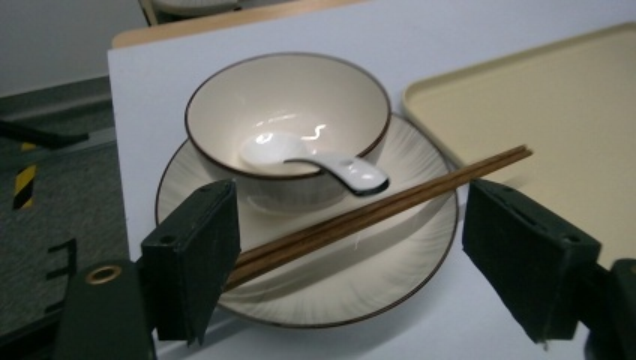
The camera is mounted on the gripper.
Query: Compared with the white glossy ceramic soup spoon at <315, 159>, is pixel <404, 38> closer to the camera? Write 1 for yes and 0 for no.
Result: 0
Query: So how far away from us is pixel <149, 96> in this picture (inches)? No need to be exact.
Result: The z-distance from the camera to pixel <149, 96> is 12 in.
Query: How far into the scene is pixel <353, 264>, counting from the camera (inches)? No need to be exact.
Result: In camera coordinates, pixel <353, 264> has a depth of 8 in.
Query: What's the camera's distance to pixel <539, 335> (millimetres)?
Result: From the lens, pixel <539, 335> is about 71 mm away.
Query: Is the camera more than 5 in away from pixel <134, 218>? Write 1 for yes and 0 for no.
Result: 1
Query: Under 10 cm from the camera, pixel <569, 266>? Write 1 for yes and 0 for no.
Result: 1
